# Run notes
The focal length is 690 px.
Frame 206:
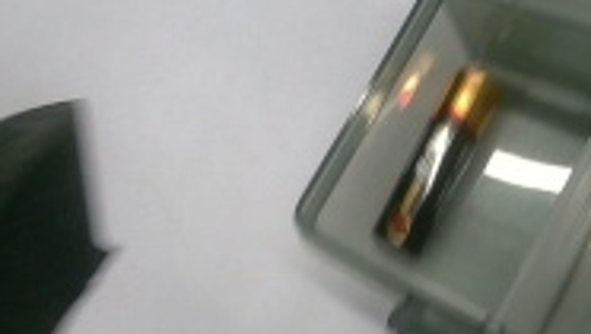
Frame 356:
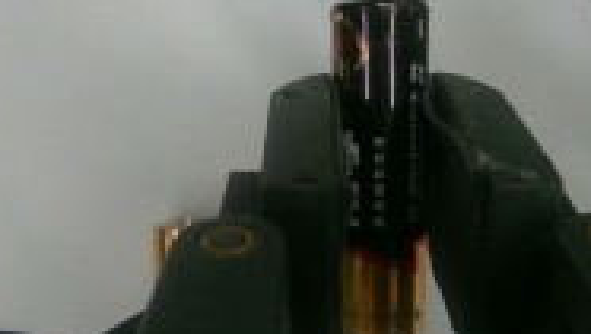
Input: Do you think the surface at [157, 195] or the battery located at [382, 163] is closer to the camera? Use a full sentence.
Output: From the camera's viewpoint, the closer of the surface at [157, 195] and the battery located at [382, 163] is the battery located at [382, 163].
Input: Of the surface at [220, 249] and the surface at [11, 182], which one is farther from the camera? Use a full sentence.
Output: Seen from the camera, of the surface at [11, 182] and the surface at [220, 249] the further one is the surface at [11, 182].
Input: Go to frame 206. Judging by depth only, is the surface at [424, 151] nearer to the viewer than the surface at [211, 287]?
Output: yes
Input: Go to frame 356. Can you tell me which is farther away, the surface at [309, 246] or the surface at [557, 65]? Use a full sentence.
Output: Comparing the surface at [309, 246] with the surface at [557, 65], the object at greater depth is the surface at [557, 65].
